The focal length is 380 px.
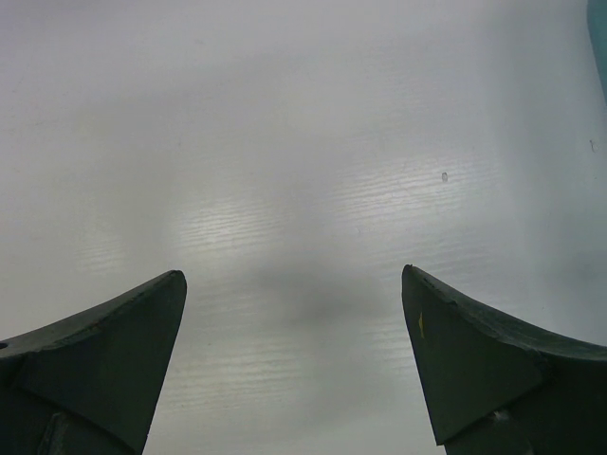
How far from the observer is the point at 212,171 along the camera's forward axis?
0.236 m

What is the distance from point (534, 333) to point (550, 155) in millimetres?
188

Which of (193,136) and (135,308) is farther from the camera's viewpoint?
(193,136)

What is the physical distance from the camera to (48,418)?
0.071 metres

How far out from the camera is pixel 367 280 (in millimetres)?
229

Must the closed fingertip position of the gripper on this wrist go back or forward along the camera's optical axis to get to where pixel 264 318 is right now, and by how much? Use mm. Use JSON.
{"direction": "forward", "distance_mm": 82}

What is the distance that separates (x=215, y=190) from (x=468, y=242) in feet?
0.520

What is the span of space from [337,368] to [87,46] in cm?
26.2

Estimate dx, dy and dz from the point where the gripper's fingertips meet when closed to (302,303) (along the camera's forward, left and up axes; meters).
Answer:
(0.081, -0.003, -0.026)

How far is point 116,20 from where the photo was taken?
9.57 inches

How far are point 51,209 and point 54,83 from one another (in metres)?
0.083

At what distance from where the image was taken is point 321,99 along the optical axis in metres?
0.235

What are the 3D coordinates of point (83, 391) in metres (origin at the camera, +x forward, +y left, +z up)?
(0.081, 0.049, -0.035)

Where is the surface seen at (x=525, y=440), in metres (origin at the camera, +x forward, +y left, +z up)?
(0.069, -0.041, -0.039)

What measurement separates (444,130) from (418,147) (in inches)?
0.75

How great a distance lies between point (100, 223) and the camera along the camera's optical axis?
0.238 meters

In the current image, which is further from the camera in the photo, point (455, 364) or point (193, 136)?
point (193, 136)

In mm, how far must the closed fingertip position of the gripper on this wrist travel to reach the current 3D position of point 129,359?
66

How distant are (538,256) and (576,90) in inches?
4.12

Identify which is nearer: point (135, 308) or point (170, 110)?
point (135, 308)

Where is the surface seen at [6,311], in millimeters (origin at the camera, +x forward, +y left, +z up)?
(238, 193, -52)

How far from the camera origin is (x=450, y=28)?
233 millimetres

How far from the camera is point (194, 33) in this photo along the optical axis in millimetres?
240

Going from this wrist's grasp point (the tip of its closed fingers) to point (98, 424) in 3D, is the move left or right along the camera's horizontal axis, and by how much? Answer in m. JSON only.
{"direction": "left", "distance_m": 0.043}

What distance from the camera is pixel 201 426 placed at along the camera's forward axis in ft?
0.755
